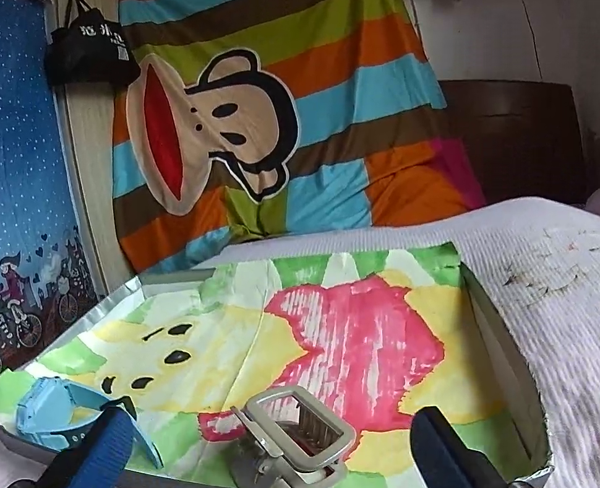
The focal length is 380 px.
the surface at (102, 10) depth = 123 cm
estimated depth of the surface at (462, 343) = 25 cm
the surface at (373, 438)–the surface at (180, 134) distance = 134 cm
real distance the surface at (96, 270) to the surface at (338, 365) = 123 cm
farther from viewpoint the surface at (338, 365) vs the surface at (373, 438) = the surface at (338, 365)
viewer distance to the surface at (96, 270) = 123 cm
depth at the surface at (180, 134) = 133 cm
